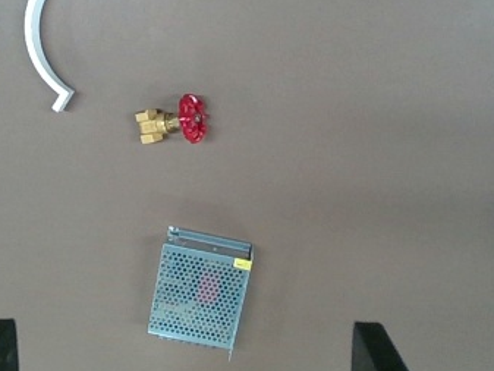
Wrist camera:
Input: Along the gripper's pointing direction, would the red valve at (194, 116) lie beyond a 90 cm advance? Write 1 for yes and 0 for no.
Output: 0
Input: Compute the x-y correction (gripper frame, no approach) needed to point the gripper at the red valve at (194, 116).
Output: left: 1.7 cm, up: 4.7 cm
